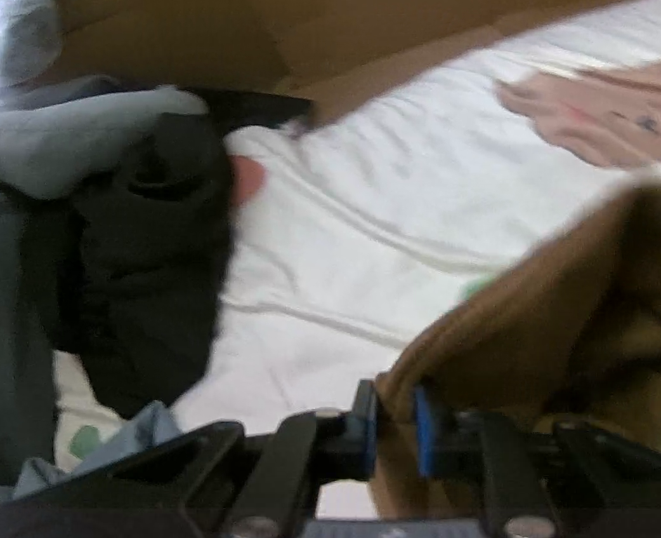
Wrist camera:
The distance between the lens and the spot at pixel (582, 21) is 43.3 cm.
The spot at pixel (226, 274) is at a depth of 39.2 cm.
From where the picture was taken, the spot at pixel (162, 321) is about 35.7 cm away.
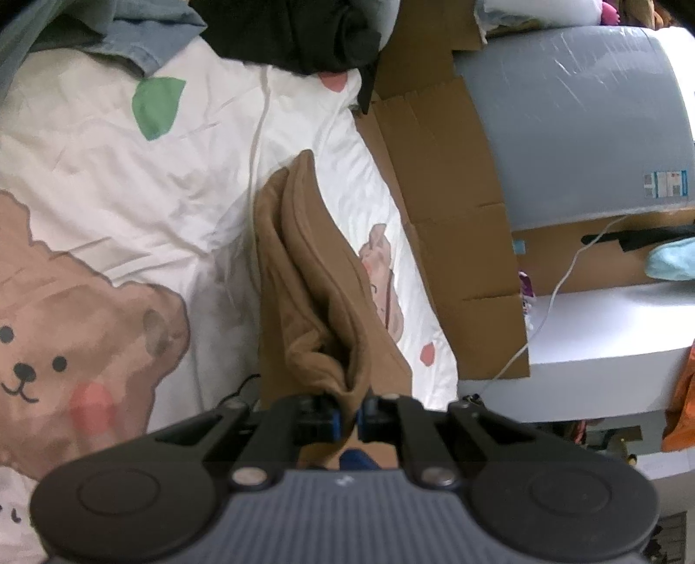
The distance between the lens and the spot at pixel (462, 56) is 50.7 cm.
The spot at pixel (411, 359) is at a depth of 60.0 cm.
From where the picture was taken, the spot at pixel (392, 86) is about 59.5 cm away.
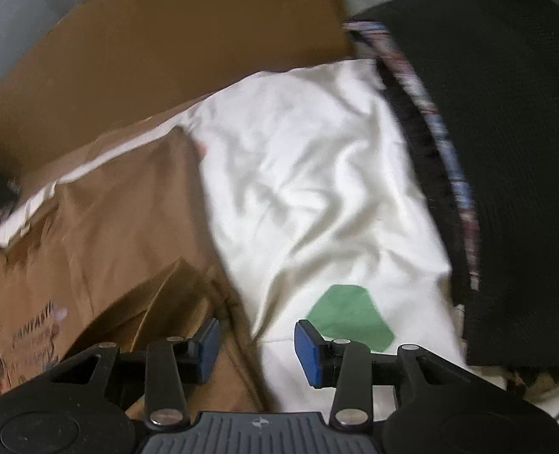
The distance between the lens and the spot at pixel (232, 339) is 19.1 cm.
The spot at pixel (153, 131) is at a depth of 38.0 cm.
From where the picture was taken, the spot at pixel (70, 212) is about 33.1 cm away.
